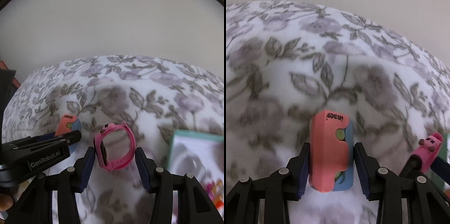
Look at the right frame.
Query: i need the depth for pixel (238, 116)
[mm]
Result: 123
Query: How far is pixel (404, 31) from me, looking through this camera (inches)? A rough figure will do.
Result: 10
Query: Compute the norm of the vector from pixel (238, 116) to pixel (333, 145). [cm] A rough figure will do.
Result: 11
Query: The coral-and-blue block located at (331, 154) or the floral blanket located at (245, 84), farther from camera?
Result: floral blanket
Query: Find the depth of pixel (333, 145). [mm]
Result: 106
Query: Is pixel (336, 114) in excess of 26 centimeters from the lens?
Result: No.
